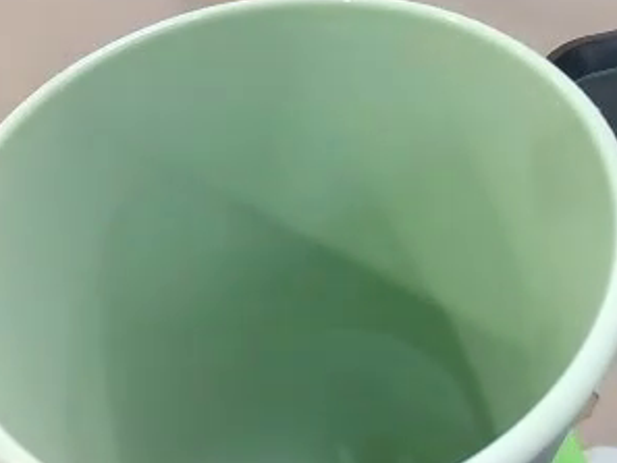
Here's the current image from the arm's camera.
Given the spot at pixel x=229, y=202 and the spot at pixel x=495, y=79, return the one farther from the camera. Return JSON.

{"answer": "spot at pixel x=229, y=202"}

what's the real distance the spot at pixel x=462, y=179 to the spot at pixel x=416, y=380
I need it in metres. Return JSON.

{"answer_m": 0.055}

Is the spot at pixel x=462, y=179 less than 0.16 m from the camera? Return JSON.

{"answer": true}

Less than 0.2 m between the lens and the spot at pixel x=576, y=133? Return JSON.

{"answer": true}

